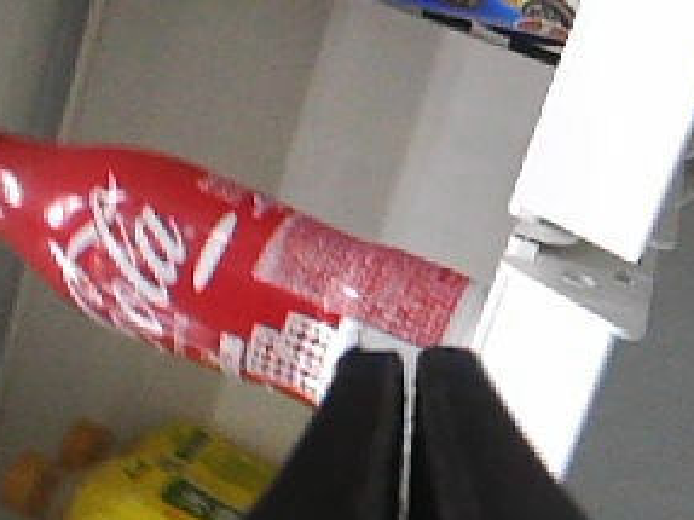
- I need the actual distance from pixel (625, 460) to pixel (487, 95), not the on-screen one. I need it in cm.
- 21.3 cm
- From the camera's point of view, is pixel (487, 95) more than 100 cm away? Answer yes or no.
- no
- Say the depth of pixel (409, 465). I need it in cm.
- 10.1 cm
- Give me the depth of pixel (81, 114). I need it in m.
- 0.684 m
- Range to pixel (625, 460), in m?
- 0.660 m
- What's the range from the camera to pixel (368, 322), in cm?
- 31.8 cm
